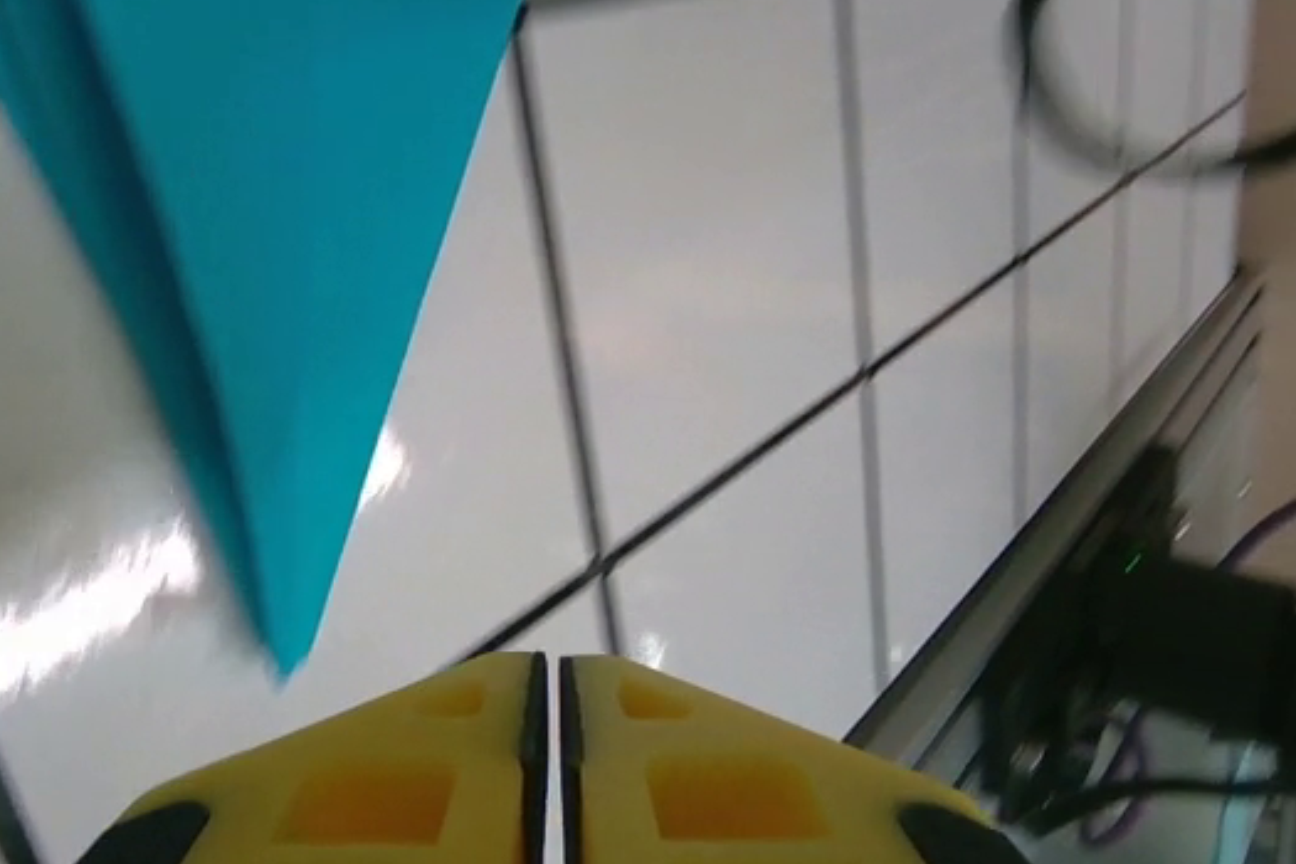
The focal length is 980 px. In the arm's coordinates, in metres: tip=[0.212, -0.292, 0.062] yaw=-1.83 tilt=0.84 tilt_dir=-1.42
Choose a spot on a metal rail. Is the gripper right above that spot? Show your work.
Metal rail: at (1055, 524)
Where the gripper would land: (264, 551)
Gap right in the picture ≈ 0.320 m
Gap up in the picture ≈ -0.078 m (as if seen from straight overhead; perspective puts the point's pixel above the landing spot)
Picture right, in the arm's axes = (cos(yaw), sin(yaw)) = (cos(-1.83), sin(-1.83)) = (-0.256, -0.967)
Picture up, in the arm's axes = (-sin(yaw), cos(yaw)) = (0.967, -0.256)
Move = gap right × picture right + gap up × picture up = 0.320 × (-0.256, -0.967) + (-0.078) × (0.967, -0.256) = (-0.157, -0.289) m
Target = tip + move = (0.212, -0.292) + (-0.157, -0.289) = (0.055, -0.581) m
Distance to move = √((-0.157)² + (-0.289)²) = 0.329 m
Lined up (within 0.02 m)? 0.329 ≥ 0.02, so no
